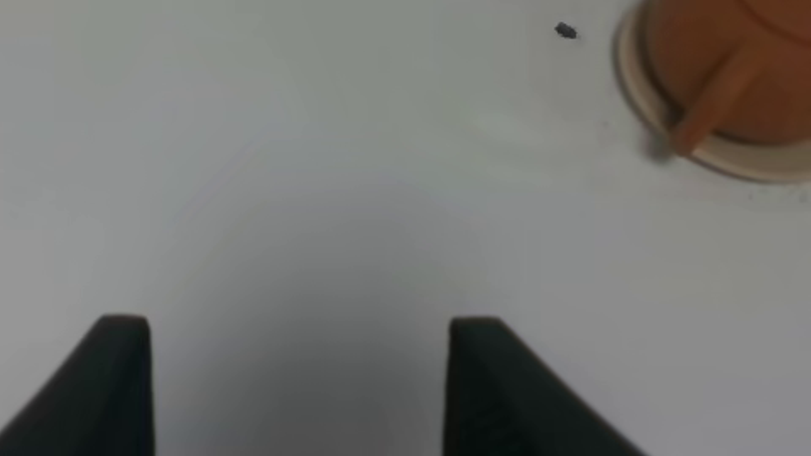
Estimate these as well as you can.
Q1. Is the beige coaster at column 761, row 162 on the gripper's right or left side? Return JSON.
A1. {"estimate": "right"}

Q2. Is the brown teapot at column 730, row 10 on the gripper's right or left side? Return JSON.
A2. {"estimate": "right"}

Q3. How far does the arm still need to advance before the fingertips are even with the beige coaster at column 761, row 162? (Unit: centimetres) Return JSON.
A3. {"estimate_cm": 25.8}

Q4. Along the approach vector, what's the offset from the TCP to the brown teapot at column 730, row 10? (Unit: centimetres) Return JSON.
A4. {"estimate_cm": 26.0}

